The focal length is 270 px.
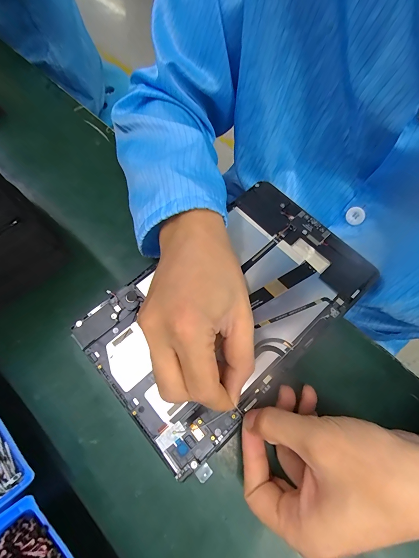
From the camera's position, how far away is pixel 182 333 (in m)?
0.16

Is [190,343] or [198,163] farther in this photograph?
[198,163]

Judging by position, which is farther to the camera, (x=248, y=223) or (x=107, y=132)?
(x=107, y=132)

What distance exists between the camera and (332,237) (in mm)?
271

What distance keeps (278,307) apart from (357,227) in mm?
150

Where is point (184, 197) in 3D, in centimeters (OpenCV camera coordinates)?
(-1.9, -6.3, 21.3)

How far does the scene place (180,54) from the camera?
267mm

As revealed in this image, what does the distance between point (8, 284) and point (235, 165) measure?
280 millimetres

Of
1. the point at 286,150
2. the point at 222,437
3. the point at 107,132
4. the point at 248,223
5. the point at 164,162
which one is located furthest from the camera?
the point at 107,132

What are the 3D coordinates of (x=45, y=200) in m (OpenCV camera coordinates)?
(-0.194, -0.093, 0.324)

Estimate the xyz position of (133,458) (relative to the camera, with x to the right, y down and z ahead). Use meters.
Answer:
(-0.063, 0.149, 0.227)

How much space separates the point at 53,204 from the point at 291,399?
1.066ft

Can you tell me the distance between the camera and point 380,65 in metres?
0.20

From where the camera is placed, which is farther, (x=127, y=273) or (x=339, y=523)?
(x=127, y=273)

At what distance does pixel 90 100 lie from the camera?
26.08 inches

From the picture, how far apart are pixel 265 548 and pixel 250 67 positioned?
389mm

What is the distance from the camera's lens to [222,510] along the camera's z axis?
21.1 cm

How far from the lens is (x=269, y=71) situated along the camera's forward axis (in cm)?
24.7

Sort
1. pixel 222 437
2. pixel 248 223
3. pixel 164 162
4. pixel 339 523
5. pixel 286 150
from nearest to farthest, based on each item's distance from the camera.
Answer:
1. pixel 339 523
2. pixel 222 437
3. pixel 164 162
4. pixel 248 223
5. pixel 286 150

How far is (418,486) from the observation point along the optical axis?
0.462 feet

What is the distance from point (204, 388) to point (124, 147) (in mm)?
263

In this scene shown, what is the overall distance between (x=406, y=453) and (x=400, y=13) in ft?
0.88

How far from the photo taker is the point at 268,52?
0.24 m
